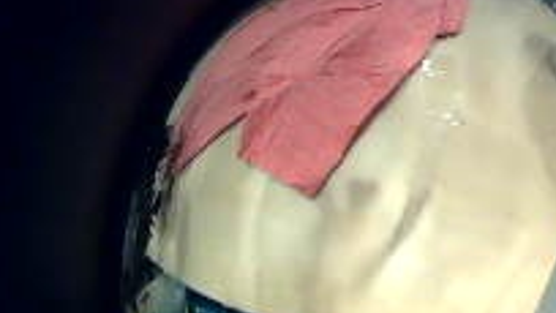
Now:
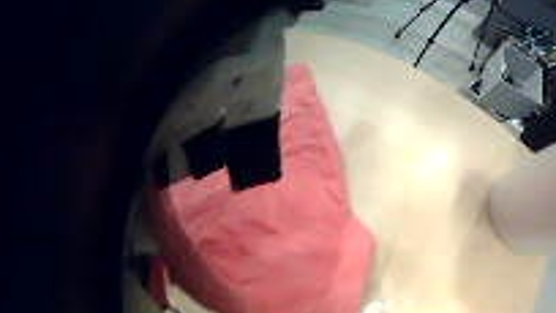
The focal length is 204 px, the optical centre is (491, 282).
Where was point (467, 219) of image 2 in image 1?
[532, 61]
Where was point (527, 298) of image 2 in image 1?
out of view
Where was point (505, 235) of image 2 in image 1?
out of view
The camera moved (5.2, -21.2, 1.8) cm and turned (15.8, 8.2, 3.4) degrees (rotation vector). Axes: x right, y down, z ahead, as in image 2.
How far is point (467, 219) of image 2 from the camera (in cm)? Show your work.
In image 1: (532, 61)
Lens distortion: too large to triangulate
Depth ≈ 32.5 cm
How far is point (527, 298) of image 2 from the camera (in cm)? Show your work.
In image 1: out of view, so can't triangulate
Depth ≈ 40.8 cm
